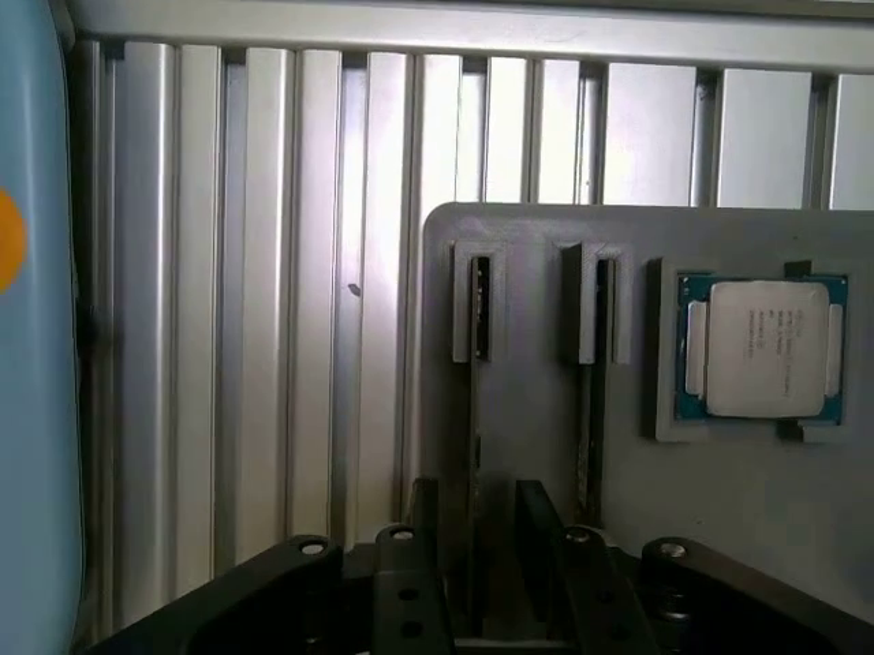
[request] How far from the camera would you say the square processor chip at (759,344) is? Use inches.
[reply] 6.5 in.
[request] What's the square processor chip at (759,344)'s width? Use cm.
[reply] 5.2 cm.
